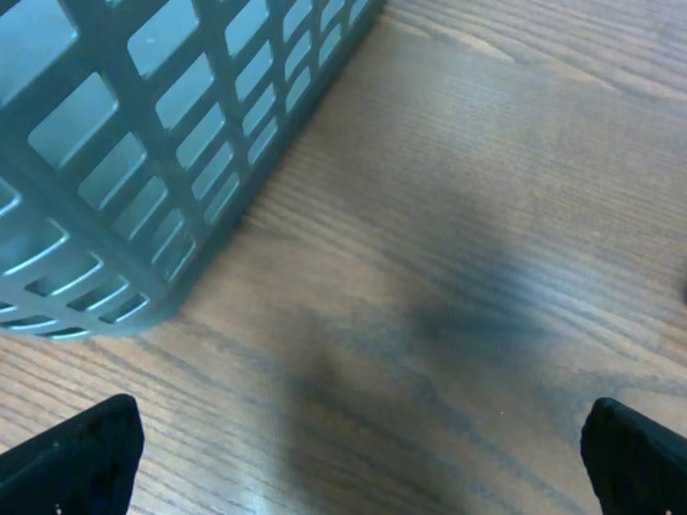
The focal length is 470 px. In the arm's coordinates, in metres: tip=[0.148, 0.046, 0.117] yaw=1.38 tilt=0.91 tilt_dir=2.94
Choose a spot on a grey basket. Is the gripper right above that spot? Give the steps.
Grey basket: at (150, 152)
Where the gripper would land: (350, 456)
Error right in the picture ≈ -0.063 m
Error up in the picture ≈ 0.078 m
Picture right, in the arm's axes = (cos(yaw), sin(yaw)) = (cos(1.38), sin(1.38)) = (0.190, 0.982)
Picture up, in the arm's axes = (-sin(yaw), cos(yaw)) = (-0.982, 0.190)
Move = error right × picture right + error up × picture up = -0.063 × (0.190, 0.982) + 0.078 × (-0.982, 0.190) = (-0.089, -0.047) m
New position = tip + move = (0.148, 0.046) + (-0.089, -0.047) = (0.059, -0.001) m
Distance to move = √((-0.089)² + (-0.047)²) = 0.101 m
Lined up (within 0.02 m)? 0.101 ≥ 0.02, so no
